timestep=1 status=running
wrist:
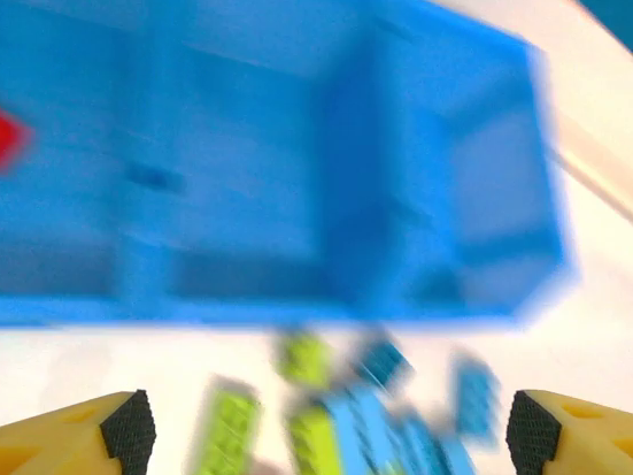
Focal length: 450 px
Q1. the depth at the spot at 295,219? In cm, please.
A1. 36.8cm

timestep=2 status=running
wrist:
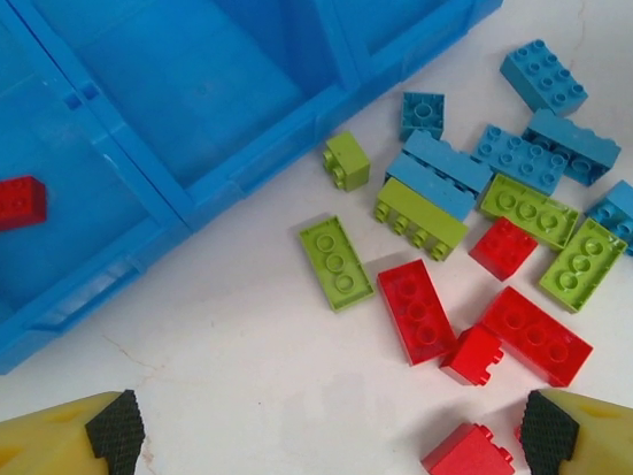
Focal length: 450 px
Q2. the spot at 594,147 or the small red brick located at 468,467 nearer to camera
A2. the small red brick located at 468,467

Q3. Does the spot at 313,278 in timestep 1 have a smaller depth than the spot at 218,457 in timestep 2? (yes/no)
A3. no

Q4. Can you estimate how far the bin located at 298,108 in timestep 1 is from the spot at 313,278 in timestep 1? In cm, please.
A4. 14.9cm

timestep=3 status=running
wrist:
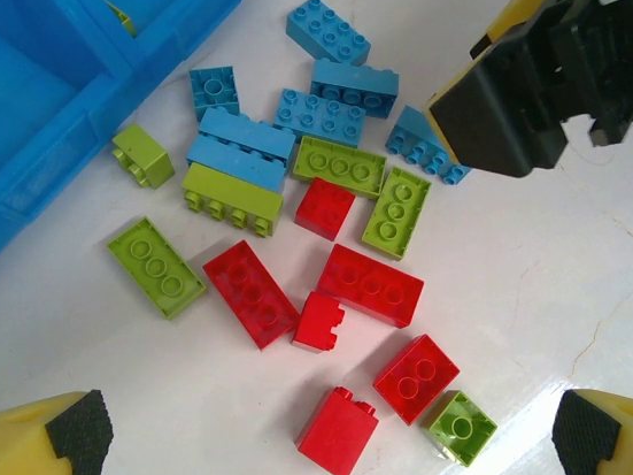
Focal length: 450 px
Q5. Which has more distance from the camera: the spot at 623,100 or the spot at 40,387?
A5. the spot at 40,387

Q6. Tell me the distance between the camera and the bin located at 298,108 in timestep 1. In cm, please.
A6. 39.4cm

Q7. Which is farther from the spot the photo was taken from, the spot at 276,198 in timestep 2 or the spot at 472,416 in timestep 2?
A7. the spot at 276,198 in timestep 2

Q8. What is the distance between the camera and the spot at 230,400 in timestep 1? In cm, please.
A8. 30.7cm

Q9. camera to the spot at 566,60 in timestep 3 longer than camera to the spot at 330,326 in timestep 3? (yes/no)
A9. no

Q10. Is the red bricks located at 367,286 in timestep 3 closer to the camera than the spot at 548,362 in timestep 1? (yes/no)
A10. yes

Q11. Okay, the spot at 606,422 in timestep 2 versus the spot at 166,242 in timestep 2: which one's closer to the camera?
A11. the spot at 606,422 in timestep 2

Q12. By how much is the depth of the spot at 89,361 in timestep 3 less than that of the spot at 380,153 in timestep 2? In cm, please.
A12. 8.0cm

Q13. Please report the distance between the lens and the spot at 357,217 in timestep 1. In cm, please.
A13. 32.3cm

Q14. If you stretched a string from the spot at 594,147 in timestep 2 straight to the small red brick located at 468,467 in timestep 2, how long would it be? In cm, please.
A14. 23.2cm

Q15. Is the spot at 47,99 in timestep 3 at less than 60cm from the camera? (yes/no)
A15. yes

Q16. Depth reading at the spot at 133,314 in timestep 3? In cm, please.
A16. 28.9cm

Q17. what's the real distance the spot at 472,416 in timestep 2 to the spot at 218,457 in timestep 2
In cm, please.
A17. 16.7cm

